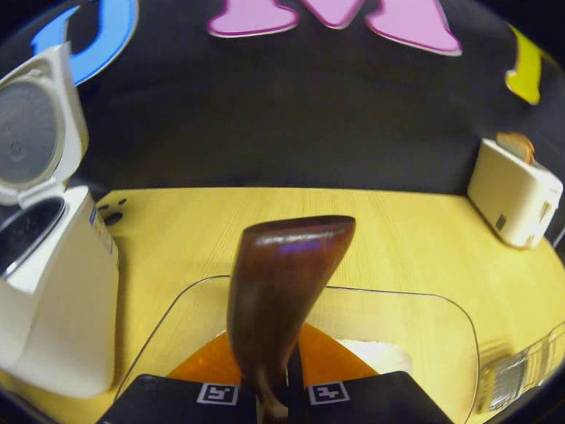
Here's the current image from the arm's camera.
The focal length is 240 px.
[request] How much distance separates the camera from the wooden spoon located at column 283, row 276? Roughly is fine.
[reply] Approx. 6 centimetres
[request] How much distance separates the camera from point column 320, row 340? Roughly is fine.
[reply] Approx. 11 centimetres
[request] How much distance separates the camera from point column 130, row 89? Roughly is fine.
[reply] Approx. 27 centimetres
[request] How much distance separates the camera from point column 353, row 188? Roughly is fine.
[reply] Approx. 45 centimetres
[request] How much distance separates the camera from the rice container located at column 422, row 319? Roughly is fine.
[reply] Approx. 20 centimetres
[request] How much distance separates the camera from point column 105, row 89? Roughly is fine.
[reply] Approx. 26 centimetres
